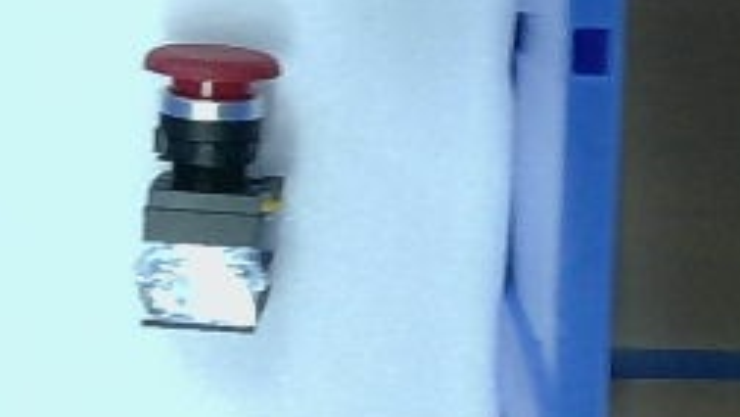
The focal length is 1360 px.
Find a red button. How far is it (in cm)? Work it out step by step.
Pixel: (204, 71)
Opposite edges: (154, 73), (280, 73)
Apparent size = 280 - 154 = 126 px
Real size ≈ 3.4 cm
Depth = focal length × real size / apparent size = 1360 × 3.4 / 126 = 36.7 cm
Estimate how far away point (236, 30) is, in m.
0.398
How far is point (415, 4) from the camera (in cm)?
39.4
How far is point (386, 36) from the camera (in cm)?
39.6
